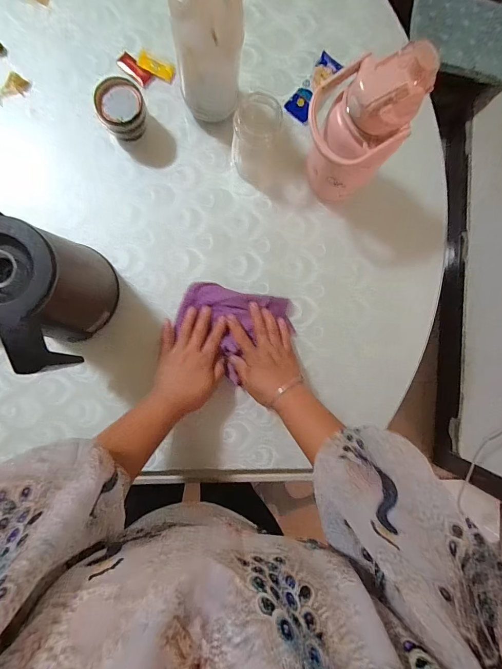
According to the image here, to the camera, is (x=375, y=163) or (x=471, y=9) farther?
(x=471, y=9)

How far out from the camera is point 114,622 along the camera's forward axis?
19.4cm

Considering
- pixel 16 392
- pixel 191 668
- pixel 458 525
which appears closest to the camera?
pixel 191 668

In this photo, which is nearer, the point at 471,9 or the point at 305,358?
the point at 305,358

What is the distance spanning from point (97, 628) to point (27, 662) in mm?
33

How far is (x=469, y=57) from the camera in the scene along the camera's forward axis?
1.099m

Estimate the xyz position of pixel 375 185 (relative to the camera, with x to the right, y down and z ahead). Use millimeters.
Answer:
(202, -241, 536)

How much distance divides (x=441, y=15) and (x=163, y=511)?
159.4cm

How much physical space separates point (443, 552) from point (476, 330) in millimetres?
1144

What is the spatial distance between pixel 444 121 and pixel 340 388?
1.348 metres

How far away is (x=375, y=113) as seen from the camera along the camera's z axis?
359 millimetres

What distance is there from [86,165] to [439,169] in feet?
1.909

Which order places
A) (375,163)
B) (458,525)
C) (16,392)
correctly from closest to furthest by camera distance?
(458,525)
(375,163)
(16,392)

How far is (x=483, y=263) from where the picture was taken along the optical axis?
118.5 cm

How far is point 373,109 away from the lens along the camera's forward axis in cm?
35.4

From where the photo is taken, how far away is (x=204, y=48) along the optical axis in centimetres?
40.5

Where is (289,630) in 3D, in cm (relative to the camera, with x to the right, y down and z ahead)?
(2.4, 18.3, 20.4)

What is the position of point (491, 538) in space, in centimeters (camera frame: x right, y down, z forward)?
(97.3, 82.6, 133.5)

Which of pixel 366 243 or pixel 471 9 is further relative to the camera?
pixel 471 9

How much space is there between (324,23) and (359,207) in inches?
12.41

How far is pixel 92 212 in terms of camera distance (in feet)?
1.718

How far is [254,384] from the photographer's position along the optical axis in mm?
484

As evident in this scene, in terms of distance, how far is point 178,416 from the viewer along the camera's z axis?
43.8 cm
